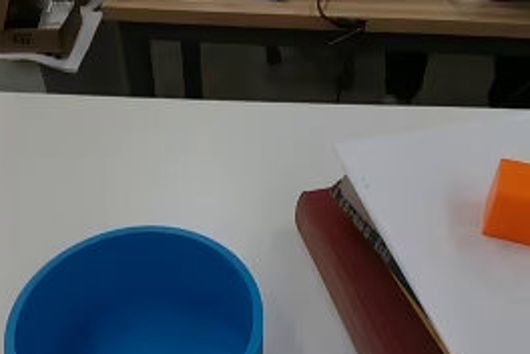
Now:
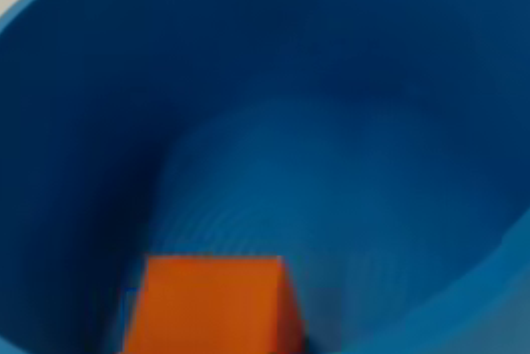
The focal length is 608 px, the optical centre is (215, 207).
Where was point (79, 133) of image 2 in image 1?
[61, 316]
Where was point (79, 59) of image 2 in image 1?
[69, 283]
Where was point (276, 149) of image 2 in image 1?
[155, 327]
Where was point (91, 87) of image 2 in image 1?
[71, 295]
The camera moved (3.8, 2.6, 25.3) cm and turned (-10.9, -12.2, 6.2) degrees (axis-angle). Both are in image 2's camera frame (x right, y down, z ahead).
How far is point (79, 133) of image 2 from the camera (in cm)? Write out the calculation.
Same point in image 1: (61, 316)
Lens distortion: small
With the camera's turn undone = (61, 316) rotated by (10.9, 12.2, -6.2) degrees = (201, 206)
Shift in x = 201 − 79 = 122 px
Pixels from centre = 201 − 215 = -14 px
Depth = (focal length × move right − pixels from centre × move ahead) ÷ shift = (608 × 3.8 − (-14) × 25.3) ÷ 122 = (2310.4 − (-354.2)) ÷ 122 = 2664.6 ÷ 122 = 21.8 cm
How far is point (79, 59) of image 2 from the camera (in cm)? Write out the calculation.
Same point in image 1: (69, 283)
Lens distortion: small
With the camera's turn undone = (69, 283) rotated by (10.9, 12.2, -6.2) degrees = (204, 174)
Shift in x = 204 − 79 = 125 px
Pixels from centre = 204 − 215 = -11 px
Depth = (focal length × move right − pixels from centre × move ahead) ÷ shift = (608 × 3.8 − (-11) × 25.3) ÷ 125 = (2310.4 − (-278.3)) ÷ 125 = 2588.7 ÷ 125 = 20.7 cm
